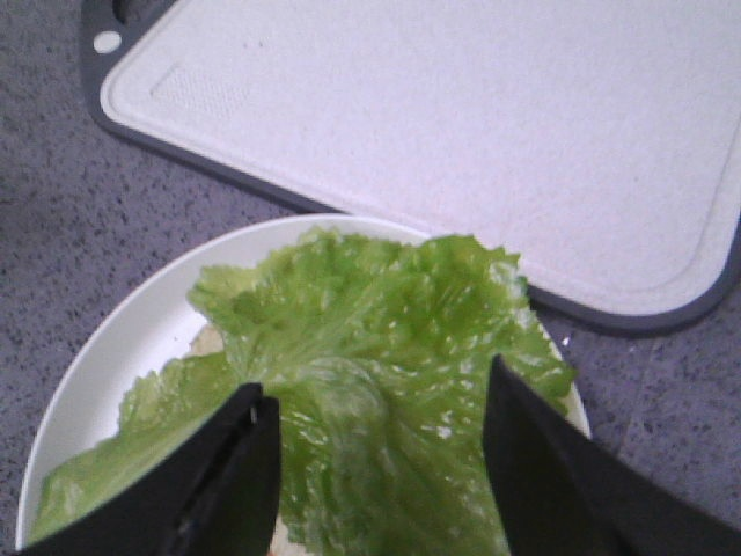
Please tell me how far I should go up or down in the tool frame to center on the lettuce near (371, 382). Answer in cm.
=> down: 2.1
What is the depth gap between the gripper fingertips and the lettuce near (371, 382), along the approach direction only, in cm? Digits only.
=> 4.8
